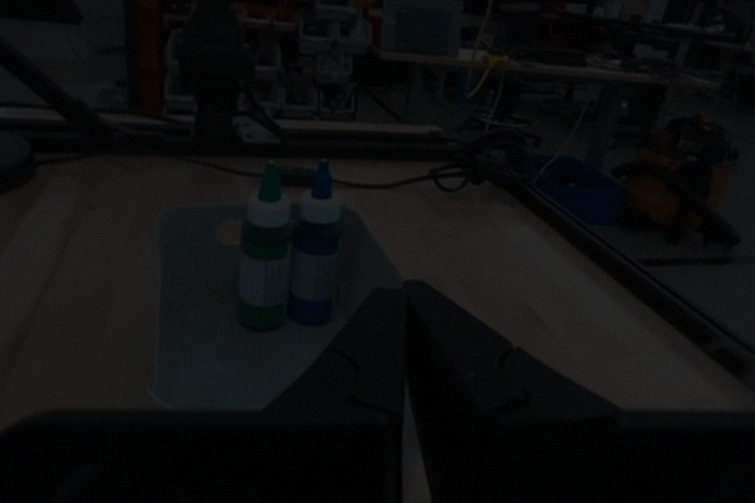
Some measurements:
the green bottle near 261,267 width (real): 3.4 centimeters
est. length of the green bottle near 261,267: 11.8 centimeters
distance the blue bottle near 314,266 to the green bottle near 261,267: 3.6 centimeters
